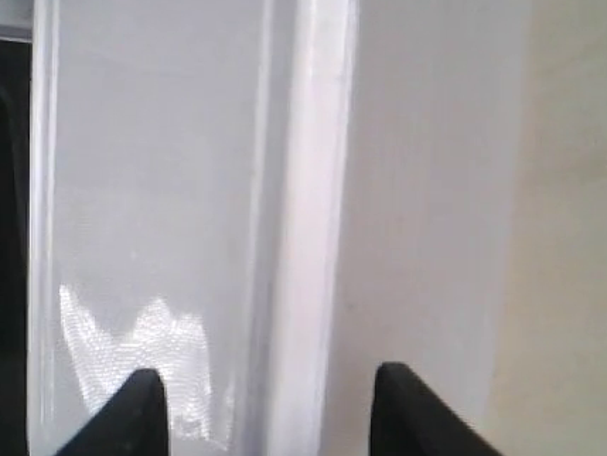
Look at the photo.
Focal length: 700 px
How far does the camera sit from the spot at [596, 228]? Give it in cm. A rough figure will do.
14
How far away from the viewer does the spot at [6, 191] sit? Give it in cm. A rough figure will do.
30
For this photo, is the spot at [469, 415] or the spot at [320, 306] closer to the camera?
spot at [320, 306]
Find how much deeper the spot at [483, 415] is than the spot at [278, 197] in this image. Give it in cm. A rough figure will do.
5
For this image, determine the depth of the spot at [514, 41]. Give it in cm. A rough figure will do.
15
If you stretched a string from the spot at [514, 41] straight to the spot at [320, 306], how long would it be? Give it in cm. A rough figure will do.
7
